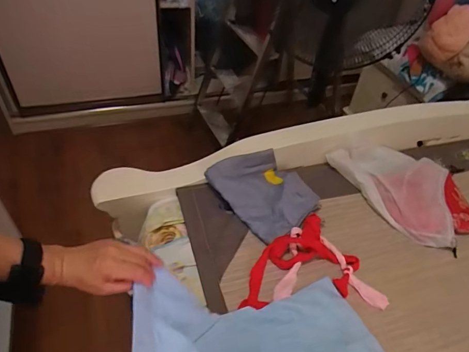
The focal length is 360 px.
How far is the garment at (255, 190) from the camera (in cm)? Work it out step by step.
Endpoints: (229, 157), (297, 227)
Physical span: about 23.9 cm
Span in the image = sqrt((297 - 229)^2 + (227 - 157)^2) = 98 px
Distance = focal length * physical span / span in the image = 360 * 23.9 / 98 = 87.8 cm
